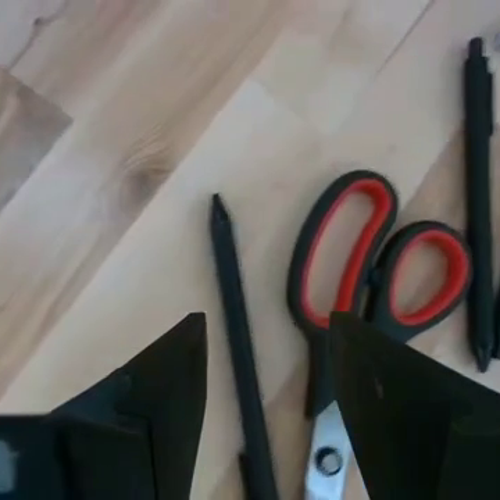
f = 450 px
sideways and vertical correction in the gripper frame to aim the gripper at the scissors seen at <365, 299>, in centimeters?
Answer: 4.5 centimeters to the right and 2.5 centimeters down
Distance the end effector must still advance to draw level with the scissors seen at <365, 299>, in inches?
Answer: 2.8 inches
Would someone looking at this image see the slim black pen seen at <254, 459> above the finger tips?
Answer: no
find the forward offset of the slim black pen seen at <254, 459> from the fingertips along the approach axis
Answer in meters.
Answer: 0.040 meters
